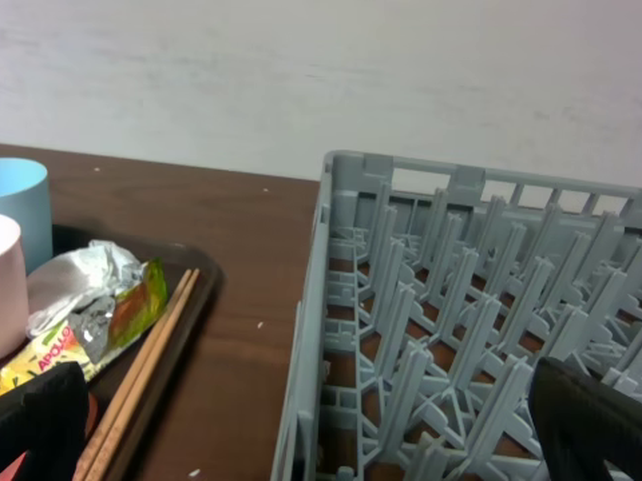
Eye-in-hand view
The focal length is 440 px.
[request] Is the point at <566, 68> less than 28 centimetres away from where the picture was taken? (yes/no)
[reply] no
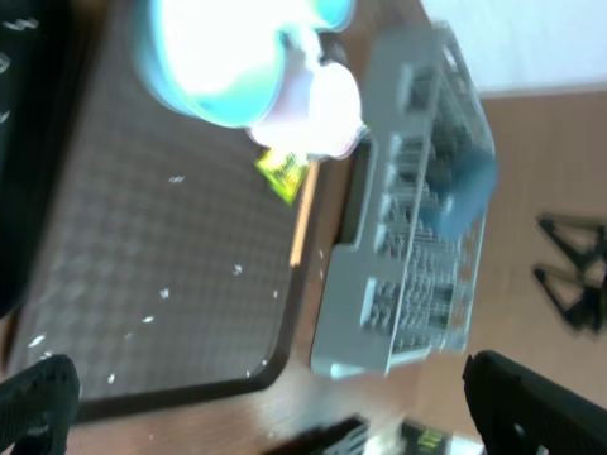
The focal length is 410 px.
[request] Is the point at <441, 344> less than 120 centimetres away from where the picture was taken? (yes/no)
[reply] yes
